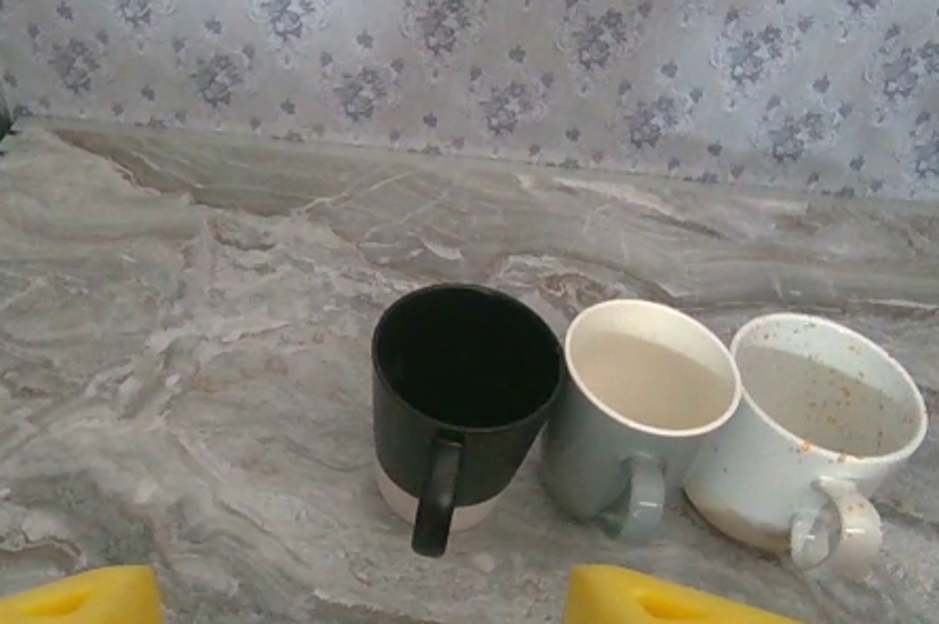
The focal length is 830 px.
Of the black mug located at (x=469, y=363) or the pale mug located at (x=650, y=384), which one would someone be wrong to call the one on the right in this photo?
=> the black mug
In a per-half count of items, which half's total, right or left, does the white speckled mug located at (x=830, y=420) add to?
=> right
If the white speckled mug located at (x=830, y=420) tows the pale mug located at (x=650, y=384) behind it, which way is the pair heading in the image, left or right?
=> right
